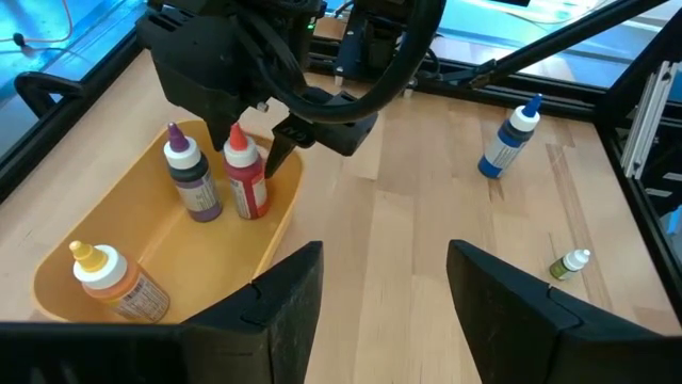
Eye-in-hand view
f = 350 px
Width of the orange-capped bottle near (x=117, y=282) please. Use cm. No need to be exact. Leave out the unit.
Answer: 3
